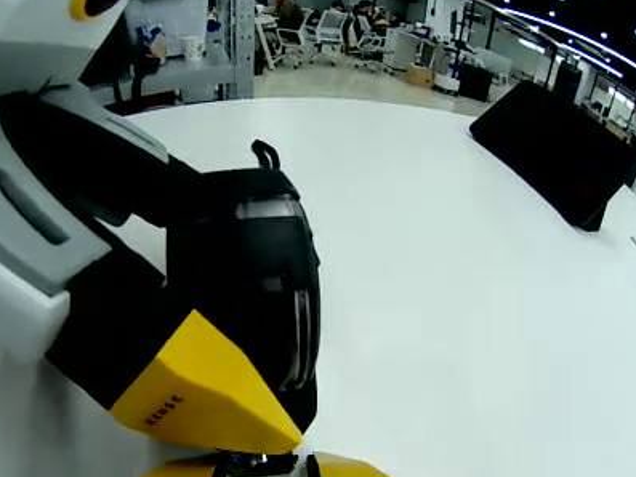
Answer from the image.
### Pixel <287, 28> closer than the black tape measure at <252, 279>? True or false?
False

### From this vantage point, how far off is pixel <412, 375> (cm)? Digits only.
15.1

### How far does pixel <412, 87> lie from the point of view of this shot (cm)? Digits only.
402.0

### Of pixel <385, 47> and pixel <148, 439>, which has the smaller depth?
pixel <148, 439>

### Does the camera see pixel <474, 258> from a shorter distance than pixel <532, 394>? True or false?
False

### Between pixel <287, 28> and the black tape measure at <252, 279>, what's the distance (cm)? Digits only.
470.9

